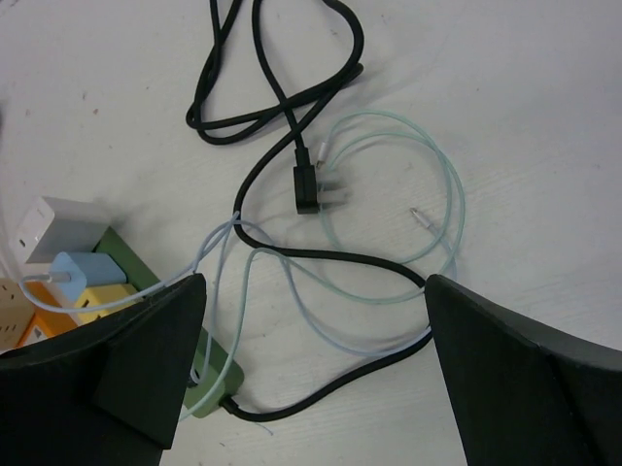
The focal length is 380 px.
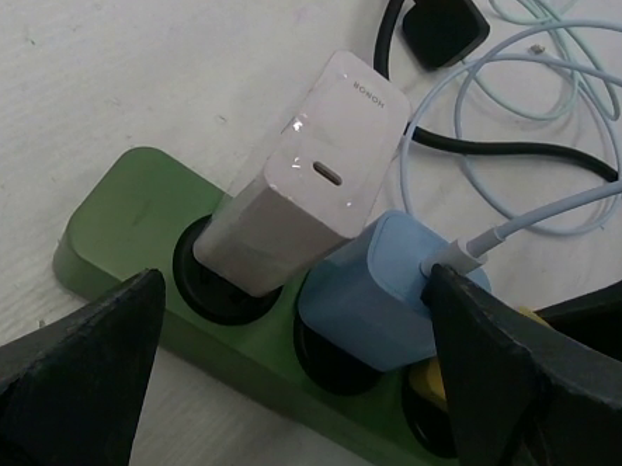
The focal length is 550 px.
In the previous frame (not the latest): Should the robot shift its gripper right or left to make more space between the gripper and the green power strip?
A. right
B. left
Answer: A
